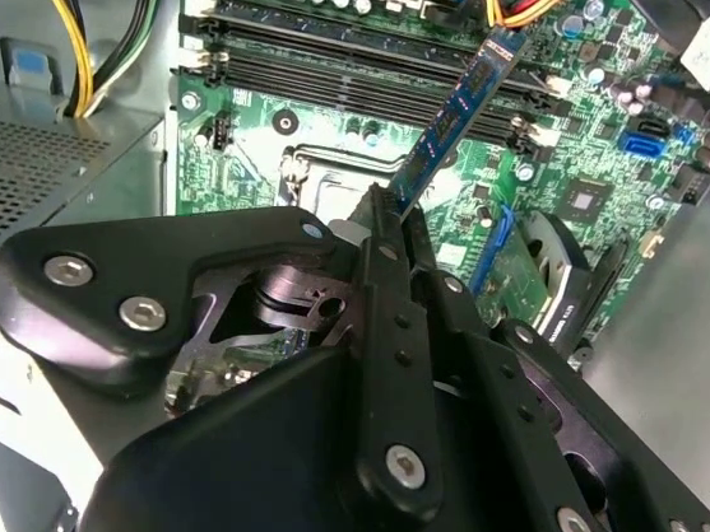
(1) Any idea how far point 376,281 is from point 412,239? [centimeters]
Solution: 3.9 cm
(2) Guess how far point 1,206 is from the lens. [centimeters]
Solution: 15.5 cm
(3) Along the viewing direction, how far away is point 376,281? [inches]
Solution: 4.3 in
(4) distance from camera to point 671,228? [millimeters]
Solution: 253 mm
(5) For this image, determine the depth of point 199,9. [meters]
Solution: 0.188 m
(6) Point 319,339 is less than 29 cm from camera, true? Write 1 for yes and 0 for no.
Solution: 1
